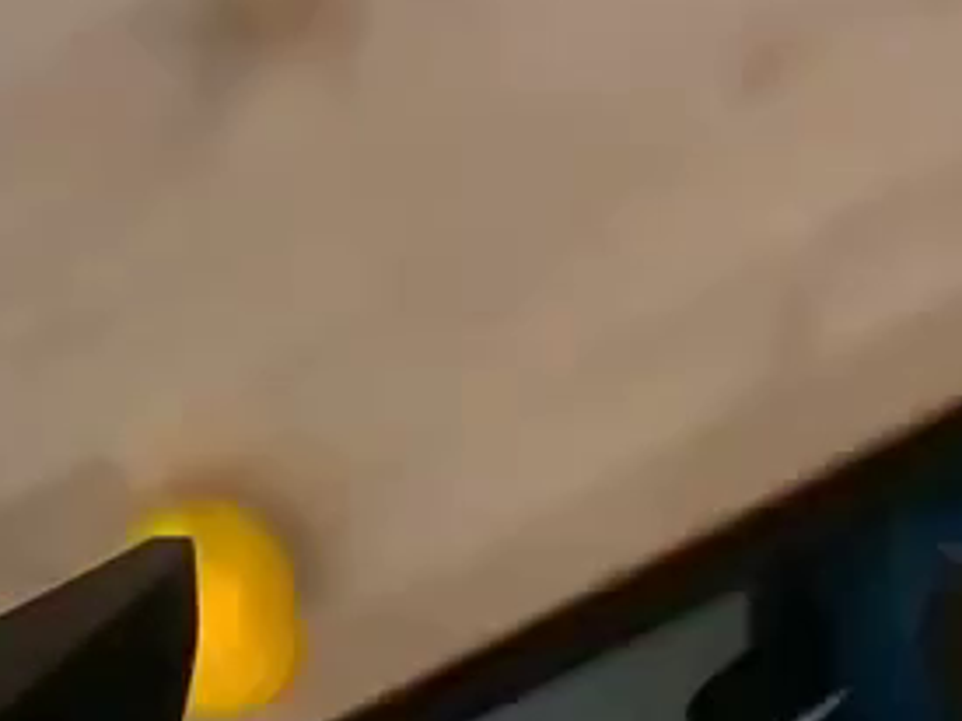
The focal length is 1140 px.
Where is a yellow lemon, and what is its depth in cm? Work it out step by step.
Location: (246, 586)
Opposite edges: (199, 501), (260, 706)
Size in pixels = sqrt((260 - 199)^2 + (706 - 501)^2) = 214 px
True size ≈ 5.7 cm
Distance = focal length * true size / size in pixels = 1140 * 5.7 / 214 = 30.4 cm
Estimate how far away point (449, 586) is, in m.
0.358
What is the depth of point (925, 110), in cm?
29.0
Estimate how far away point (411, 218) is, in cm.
27.9
